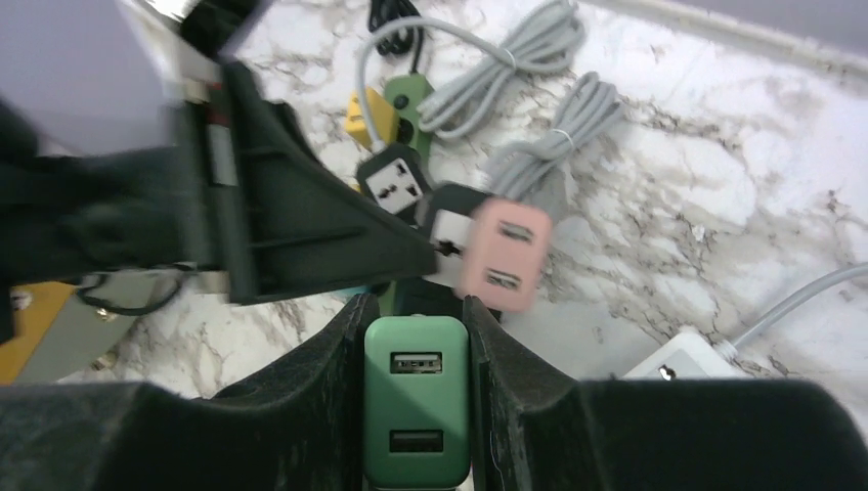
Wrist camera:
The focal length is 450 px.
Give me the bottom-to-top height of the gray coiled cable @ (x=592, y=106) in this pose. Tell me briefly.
Its top is 1.3in up.

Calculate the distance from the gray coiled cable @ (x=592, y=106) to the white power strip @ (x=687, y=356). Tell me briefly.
It's about 8.2in.

